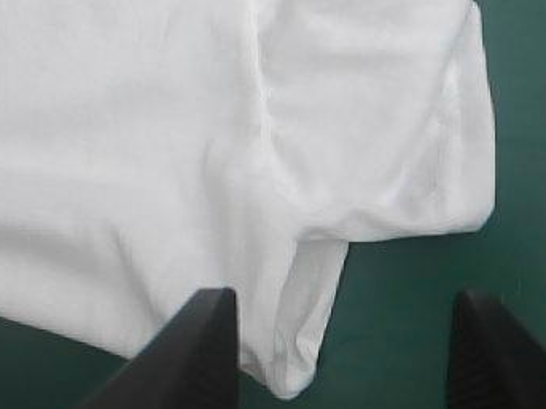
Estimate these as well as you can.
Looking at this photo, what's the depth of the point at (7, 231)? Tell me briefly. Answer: About 313 millimeters.
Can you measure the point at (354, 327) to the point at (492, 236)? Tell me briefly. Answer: I get 60 millimeters.
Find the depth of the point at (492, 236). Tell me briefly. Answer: Close to 279 millimeters.
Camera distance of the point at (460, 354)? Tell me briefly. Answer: Roughly 111 millimeters from the viewpoint.
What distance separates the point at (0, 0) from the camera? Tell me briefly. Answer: It's about 316 millimeters away.
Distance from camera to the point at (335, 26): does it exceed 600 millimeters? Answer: no
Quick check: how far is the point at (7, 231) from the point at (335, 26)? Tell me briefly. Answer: Straight line: 148 millimeters.
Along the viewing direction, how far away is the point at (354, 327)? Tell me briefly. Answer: It's 291 millimeters away.
